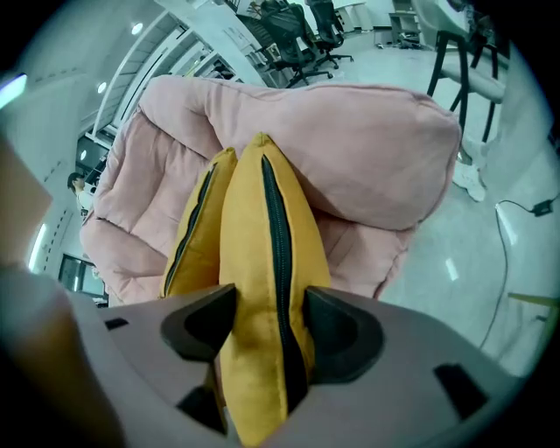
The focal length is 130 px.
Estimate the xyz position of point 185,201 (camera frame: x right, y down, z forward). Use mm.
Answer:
(-270, -72, 368)

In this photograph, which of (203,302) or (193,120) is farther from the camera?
(193,120)

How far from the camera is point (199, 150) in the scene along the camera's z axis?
0.318 metres

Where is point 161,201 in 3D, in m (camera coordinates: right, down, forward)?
(-0.353, -0.073, 0.346)

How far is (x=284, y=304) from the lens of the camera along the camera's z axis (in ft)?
0.251

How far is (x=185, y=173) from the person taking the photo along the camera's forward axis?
1.106ft

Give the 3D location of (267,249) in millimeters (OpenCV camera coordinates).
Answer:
(-4, 17, 89)

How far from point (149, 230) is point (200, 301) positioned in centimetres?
45.6

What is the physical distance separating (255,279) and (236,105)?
0.905 ft

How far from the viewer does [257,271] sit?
0.284 feet

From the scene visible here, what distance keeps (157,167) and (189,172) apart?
11.6 centimetres

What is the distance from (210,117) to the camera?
23.0 cm

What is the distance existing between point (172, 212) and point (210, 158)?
203 mm

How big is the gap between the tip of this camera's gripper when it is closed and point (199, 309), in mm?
63

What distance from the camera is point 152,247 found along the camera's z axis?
344mm

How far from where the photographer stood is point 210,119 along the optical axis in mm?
234

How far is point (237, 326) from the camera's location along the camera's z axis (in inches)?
3.18

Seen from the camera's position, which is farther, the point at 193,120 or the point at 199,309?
the point at 193,120

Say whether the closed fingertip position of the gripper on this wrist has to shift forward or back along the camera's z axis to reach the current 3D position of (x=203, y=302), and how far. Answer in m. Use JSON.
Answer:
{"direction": "back", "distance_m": 0.049}

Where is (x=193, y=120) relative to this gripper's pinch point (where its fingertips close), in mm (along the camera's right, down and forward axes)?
(-184, -306, 137)

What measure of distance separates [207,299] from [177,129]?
1.410ft

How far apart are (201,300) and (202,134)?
0.371 m

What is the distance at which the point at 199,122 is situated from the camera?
0.815 ft
